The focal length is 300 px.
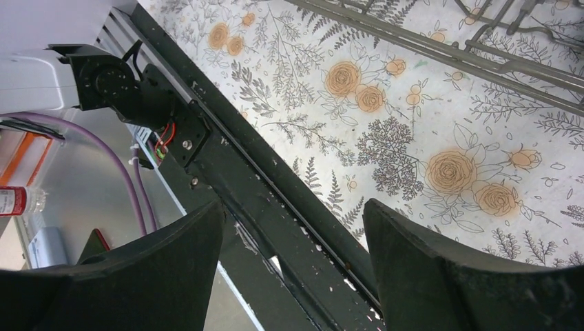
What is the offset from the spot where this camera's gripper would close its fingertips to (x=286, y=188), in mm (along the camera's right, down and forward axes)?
(-9, 5, 206)

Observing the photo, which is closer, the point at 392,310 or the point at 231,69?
the point at 392,310

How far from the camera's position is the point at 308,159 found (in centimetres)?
33.8

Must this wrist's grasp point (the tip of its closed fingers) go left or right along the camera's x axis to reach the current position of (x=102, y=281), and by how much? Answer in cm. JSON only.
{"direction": "left", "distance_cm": 3.6}

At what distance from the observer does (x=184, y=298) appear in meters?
0.10

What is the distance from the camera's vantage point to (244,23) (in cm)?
40.8

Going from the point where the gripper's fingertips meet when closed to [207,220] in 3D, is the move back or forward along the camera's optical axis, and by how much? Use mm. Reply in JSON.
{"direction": "back", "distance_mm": 29}

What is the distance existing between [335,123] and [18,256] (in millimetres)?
809

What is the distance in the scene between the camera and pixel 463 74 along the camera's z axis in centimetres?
26.7

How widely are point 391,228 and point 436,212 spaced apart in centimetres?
18.9

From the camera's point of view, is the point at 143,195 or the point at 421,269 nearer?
the point at 421,269

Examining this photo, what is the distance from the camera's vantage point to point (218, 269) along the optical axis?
384 mm

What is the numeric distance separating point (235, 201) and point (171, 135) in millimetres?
153

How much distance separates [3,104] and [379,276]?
0.38 meters

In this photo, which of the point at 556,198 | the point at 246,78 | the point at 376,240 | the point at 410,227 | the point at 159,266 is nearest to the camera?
the point at 159,266

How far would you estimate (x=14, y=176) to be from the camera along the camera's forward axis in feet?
2.14

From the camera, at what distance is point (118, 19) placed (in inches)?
22.79

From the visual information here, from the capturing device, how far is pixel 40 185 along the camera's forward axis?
0.68 m

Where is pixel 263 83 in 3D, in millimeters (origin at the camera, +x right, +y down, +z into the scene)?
(-40, -110, 381)

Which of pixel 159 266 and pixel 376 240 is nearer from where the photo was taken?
pixel 159 266

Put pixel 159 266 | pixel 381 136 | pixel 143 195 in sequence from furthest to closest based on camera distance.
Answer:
pixel 143 195 > pixel 381 136 > pixel 159 266

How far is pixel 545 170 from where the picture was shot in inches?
9.14

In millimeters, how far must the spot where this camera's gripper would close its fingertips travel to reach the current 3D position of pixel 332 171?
179

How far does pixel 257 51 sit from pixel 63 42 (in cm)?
45.9

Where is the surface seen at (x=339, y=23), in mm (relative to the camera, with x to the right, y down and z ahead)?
(51, -165, 335)

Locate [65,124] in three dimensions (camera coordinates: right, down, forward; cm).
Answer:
(-48.2, -9.3, 61.8)

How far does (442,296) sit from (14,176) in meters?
0.88
